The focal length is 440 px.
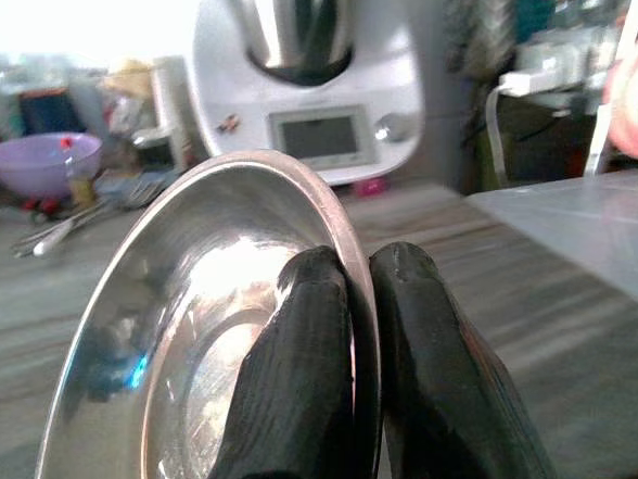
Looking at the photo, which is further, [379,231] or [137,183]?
[137,183]

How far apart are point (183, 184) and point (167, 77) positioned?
60.5 cm

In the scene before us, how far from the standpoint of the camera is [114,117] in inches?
26.80

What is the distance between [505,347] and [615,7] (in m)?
0.505

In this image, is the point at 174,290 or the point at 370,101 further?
the point at 370,101

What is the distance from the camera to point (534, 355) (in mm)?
254

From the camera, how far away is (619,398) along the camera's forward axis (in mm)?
221

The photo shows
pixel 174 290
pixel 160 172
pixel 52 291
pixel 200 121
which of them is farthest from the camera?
pixel 160 172

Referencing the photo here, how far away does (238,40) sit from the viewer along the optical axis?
584 mm

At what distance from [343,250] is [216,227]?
90 millimetres

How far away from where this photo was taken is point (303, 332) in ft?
0.215

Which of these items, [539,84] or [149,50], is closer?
[539,84]

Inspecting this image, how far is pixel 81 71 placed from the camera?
0.691 metres

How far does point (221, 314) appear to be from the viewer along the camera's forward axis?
17.0 centimetres

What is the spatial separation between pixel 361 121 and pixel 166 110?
32.9 cm

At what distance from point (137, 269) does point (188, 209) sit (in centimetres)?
3.6

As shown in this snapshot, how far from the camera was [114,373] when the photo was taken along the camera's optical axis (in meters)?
0.178

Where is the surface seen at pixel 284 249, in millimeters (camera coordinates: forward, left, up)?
(155, 12, -3)

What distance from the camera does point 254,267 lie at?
0.537ft

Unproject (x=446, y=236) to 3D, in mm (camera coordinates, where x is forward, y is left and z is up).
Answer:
(408, -119, 3)

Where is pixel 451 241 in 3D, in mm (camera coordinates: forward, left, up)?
(397, -121, -2)

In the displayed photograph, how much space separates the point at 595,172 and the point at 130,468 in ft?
1.968

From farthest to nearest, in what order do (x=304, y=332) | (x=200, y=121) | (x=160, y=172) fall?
(x=160, y=172), (x=200, y=121), (x=304, y=332)
